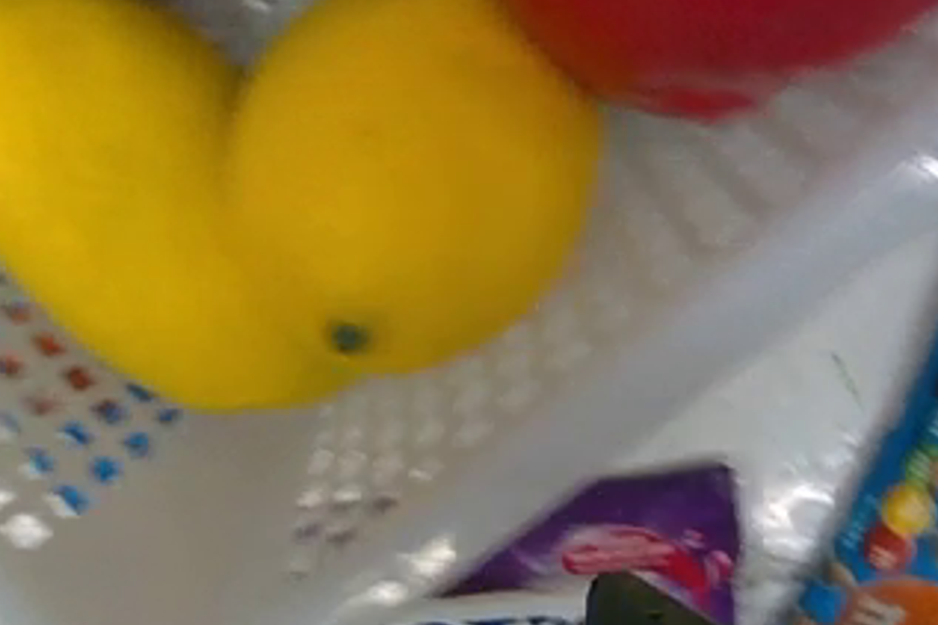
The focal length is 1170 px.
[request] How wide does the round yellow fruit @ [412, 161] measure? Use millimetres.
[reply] 60 millimetres wide.
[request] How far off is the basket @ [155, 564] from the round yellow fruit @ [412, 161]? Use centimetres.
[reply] Looks like 9.7 centimetres.
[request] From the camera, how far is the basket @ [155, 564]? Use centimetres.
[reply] Its depth is about 23.5 centimetres.
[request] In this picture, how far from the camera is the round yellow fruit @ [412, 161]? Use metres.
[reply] Looks like 0.185 metres.
